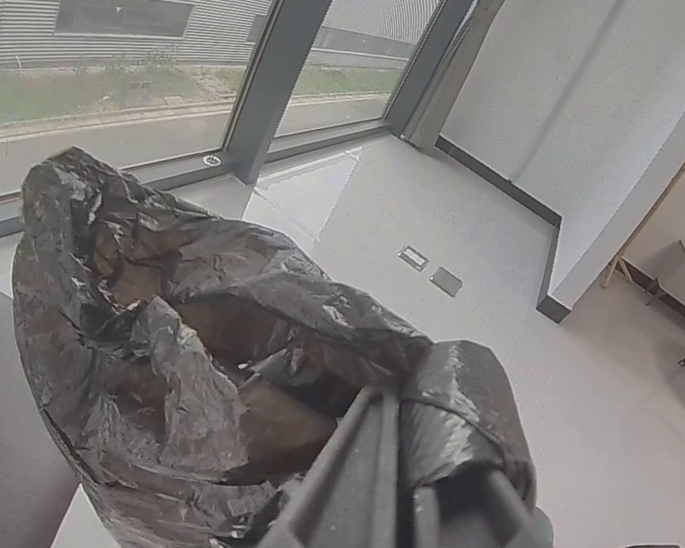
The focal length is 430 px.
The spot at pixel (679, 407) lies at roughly 171 cm from the camera.
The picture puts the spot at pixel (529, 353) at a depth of 162 cm.
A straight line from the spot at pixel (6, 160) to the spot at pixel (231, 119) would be 84 cm long.
